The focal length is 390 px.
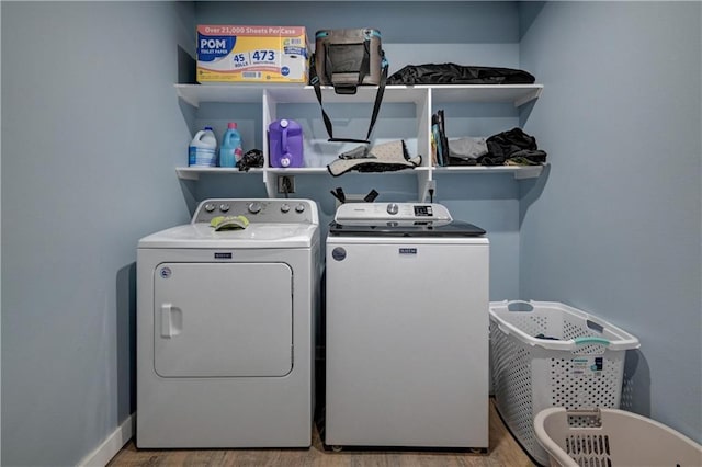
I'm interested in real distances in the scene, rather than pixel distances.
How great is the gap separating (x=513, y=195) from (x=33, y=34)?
2352 millimetres

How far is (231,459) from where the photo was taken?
1.61 m

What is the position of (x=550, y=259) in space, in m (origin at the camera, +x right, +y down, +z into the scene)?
(1.05, 0.14, 2.07)

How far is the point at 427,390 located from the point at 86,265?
1411 millimetres

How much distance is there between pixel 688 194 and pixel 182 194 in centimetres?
226

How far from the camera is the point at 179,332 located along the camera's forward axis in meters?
1.61

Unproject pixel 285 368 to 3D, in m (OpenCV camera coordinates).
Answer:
(-0.27, 0.56, 1.63)

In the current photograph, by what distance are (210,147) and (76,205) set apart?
95 centimetres

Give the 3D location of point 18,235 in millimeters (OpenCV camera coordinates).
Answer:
(-976, 5, 1154)

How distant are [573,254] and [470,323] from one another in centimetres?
66

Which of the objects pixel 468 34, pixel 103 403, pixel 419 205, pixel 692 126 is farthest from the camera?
pixel 468 34

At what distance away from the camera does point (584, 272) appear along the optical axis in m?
1.78

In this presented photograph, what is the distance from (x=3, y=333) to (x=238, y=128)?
1636mm

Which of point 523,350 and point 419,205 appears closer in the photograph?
point 523,350

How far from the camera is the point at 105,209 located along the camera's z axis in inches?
61.1

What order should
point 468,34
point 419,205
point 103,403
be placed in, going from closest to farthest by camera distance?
1. point 103,403
2. point 419,205
3. point 468,34

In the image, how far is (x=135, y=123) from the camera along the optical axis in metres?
1.75

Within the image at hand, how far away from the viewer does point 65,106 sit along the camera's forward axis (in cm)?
134

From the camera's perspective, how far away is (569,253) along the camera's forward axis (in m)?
1.89

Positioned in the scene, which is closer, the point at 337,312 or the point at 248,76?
the point at 337,312

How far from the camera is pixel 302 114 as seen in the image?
2406 mm

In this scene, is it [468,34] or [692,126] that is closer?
[692,126]

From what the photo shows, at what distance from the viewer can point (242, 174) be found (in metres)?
2.44
